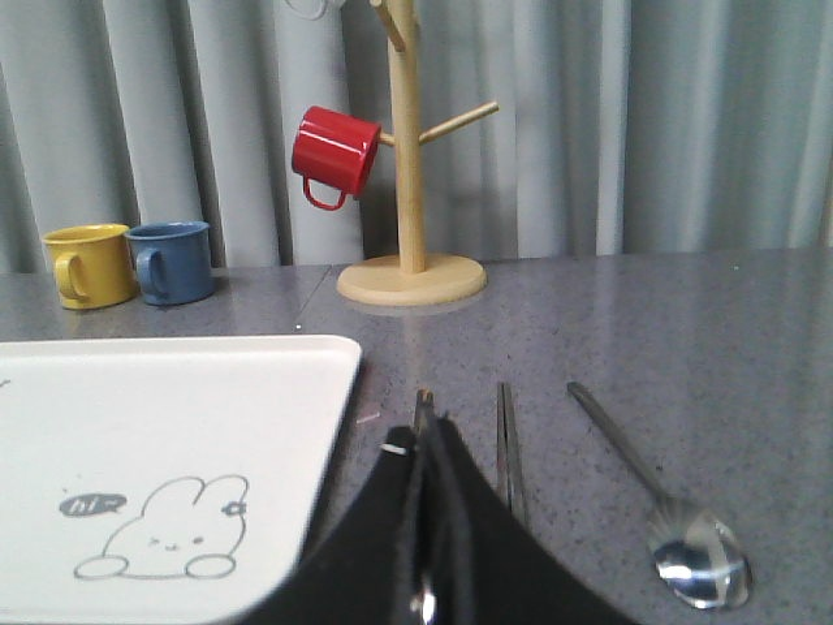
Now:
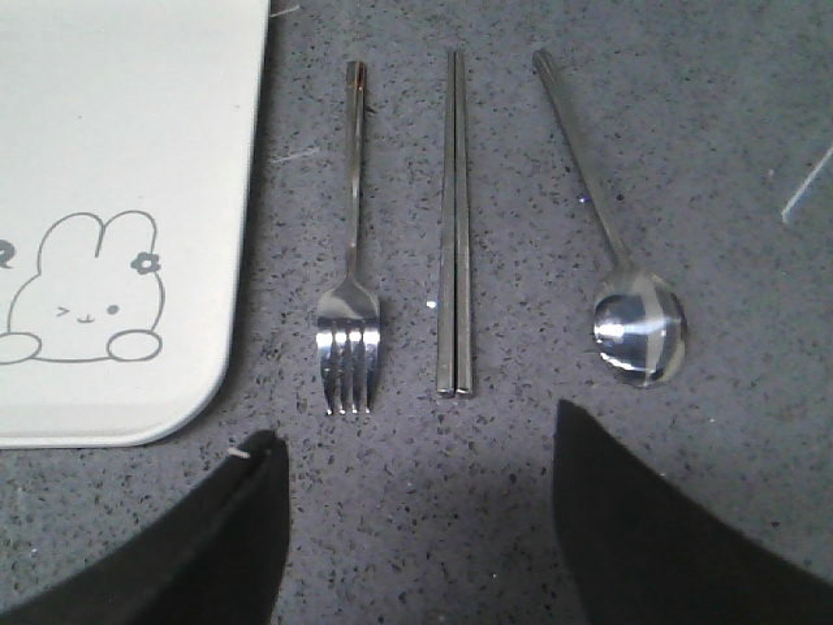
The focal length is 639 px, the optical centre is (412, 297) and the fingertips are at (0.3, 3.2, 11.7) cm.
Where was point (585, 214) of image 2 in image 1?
[628, 479]
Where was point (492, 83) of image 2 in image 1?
[535, 401]
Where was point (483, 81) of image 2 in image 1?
[527, 400]
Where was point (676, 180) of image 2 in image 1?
[708, 457]
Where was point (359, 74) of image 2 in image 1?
[427, 398]
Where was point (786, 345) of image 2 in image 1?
out of view
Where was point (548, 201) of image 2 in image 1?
[593, 470]
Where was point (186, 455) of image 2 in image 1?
out of view
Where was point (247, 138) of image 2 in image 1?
[333, 433]
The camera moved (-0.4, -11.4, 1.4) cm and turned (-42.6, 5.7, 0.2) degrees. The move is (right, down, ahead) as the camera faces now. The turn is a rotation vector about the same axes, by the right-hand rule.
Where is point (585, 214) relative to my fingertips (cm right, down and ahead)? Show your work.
In image 1: (628, 479)
Lens distortion: small
Without the rotation = (628, 479) rotated by (42.6, -5.7, -0.2) degrees = (570, -24)
Shift in y = -24 − 214 = -238 px
Pixels from centre = -24 − 297 = -321 px
Depth = (focal length × move down − pixels from centre × move ahead) ÷ shift = (639 × (-11.4) − (-321) × 1.4) ÷ (-238) = (-7284.6 − (-449.4)) ÷ (-238) = -6835.2 ÷ (-238) = 28.7 cm
Right of the camera = (x − centre x) × depth ÷ focal length = (585 − 412) × 28.7 ÷ 639 = 7.8 cm
Down from the camera = (y − centre y) × depth ÷ focal length = (214 − 297) × 28.7 ÷ 639 = -3.7 cm
Offset = (right, down, depth) − fingertips = (7.8, -3.7, 28.7) − (0.3, 3.2, 11.7) = (7.5, -6.9, 17.0) cm
Would the fingertips close on that exact spot? no
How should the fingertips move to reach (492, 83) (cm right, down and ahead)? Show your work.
In image 1: (535, 401)
Lens distortion: small
Without the rotation = (535, 401) rotated by (42.6, -5.7, -0.2) degrees = (482, -122)
Shift in y = -122 − 83 = -205 px
Pixels from centre = -122 − 297 = -419 px
Depth = (focal length × move down − pixels from centre × move ahead) ÷ shift = (639 × (-11.4) − (-419) × 1.4) ÷ (-205) = (-7284.6 − (-586.6)) ÷ (-205) = -6698 ÷ (-205) = 32.7 cm
Right of the camera = (x − centre x) × depth ÷ focal length = (492 − 412) × 32.7 ÷ 639 = 4.1 cm
Down from the camera = (y − centre y) × depth ÷ focal length = (83 − 297) × 32.7 ÷ 639 = -11.0 cm
Offset = (right, down, depth) − fingertips = (4.1, -11.0, 32.7) − (0.3, 3.2, 11.7) = (3.8, -14.2, 21.0) cm
Would the fingertips close on that exact spot? no
